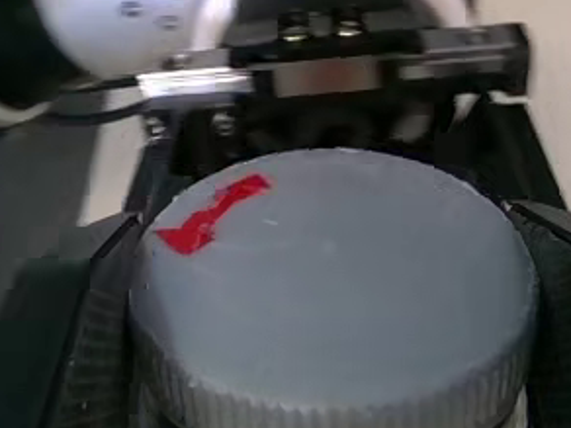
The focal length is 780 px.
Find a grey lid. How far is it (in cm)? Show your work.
Pixel: (345, 331)
Edge pixels: (131, 312), (532, 312)
Span in pixels = 532 − 131 = 401 px
Actual span ≈ 4.3 cm
Depth = focal length × actual span / span in pixels = 780 × 4.3 / 401 = 8.4 cm
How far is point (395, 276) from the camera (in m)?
0.085
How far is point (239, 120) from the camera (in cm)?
14.8
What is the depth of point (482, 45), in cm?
14.2
